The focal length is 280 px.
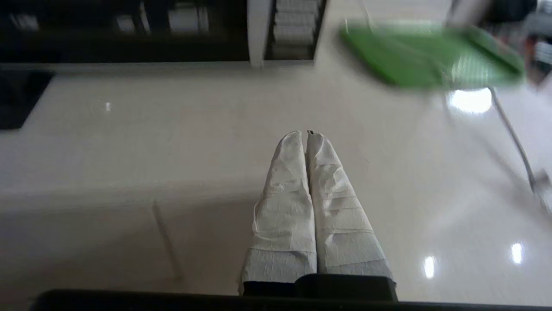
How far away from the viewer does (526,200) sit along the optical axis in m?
0.361

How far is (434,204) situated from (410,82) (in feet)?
0.813

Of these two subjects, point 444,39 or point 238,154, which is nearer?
point 238,154

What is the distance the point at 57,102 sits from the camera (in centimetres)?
37.3

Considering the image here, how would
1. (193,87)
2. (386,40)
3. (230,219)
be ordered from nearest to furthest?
(230,219) → (193,87) → (386,40)

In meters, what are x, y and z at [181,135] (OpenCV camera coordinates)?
(-0.123, -0.028, 0.357)

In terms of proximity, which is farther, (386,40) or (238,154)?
(386,40)

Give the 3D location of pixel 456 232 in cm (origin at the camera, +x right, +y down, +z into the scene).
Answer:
(21.1, 8.8, 32.4)

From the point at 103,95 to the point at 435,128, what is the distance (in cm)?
49.6

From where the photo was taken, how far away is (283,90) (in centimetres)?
43.5

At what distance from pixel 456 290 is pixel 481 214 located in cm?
11.4

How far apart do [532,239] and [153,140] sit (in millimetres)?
474

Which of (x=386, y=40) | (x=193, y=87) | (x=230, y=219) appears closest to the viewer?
(x=230, y=219)

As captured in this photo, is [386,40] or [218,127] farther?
[386,40]

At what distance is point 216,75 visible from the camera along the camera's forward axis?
44.0cm

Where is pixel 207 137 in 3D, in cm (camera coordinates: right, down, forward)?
(-9.0, -2.6, 36.0)

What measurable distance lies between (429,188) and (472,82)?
0.294 m

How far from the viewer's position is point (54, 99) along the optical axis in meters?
0.376

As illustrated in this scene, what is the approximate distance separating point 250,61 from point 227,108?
0.126 meters

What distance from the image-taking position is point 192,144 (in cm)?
35.1

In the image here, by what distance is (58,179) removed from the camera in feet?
1.005

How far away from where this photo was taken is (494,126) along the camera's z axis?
17.72 inches

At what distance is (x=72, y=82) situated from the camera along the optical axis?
1.312 feet
